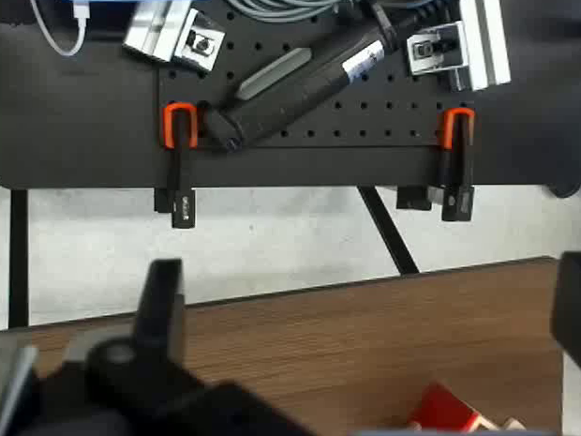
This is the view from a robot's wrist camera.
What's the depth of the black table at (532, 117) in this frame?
68.8 cm
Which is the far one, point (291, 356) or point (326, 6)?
point (291, 356)
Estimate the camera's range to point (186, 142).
59.3 cm
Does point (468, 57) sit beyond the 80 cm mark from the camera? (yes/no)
no
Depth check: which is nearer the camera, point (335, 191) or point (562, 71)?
point (562, 71)
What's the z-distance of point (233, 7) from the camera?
58.6 cm
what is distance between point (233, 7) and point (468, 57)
20.9 cm
